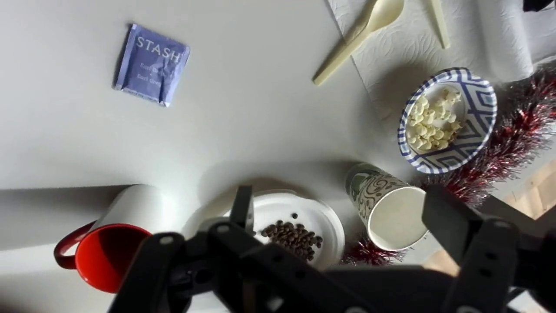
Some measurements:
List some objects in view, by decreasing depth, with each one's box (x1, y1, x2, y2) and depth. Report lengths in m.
red tinsel garland: [341, 70, 556, 266]; 0.485 m
white plate: [253, 192, 345, 270]; 0.484 m
patterned paper bowl: [398, 68, 497, 174]; 0.433 m
paper towel roll: [478, 0, 533, 81]; 0.424 m
patterned paper cup: [345, 163, 427, 251]; 0.423 m
cream plastic utensil: [431, 0, 450, 49]; 0.415 m
purple tea bag packet: [115, 24, 190, 107]; 0.370 m
red and white mug: [54, 185, 175, 293]; 0.365 m

